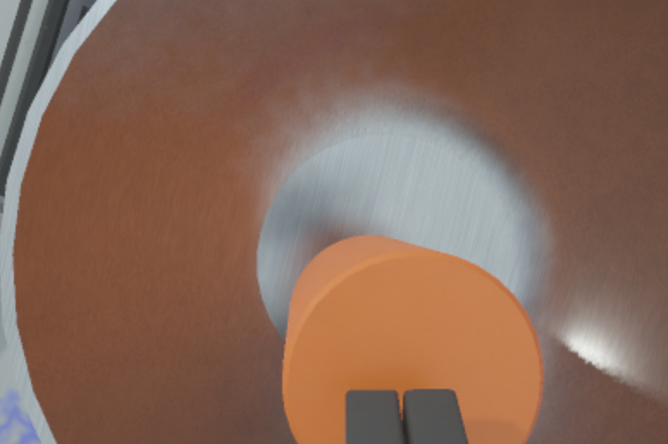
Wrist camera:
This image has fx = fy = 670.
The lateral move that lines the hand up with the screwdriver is 8.9 centimetres left.
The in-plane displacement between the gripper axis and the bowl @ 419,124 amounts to 1.3 centimetres right and 2.2 centimetres up.
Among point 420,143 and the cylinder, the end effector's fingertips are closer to the cylinder.
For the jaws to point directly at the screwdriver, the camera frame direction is up.
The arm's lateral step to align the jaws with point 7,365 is 11.1 centimetres left.
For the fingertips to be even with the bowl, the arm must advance 10.5 centimetres.
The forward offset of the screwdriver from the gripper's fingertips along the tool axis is 9.5 centimetres.
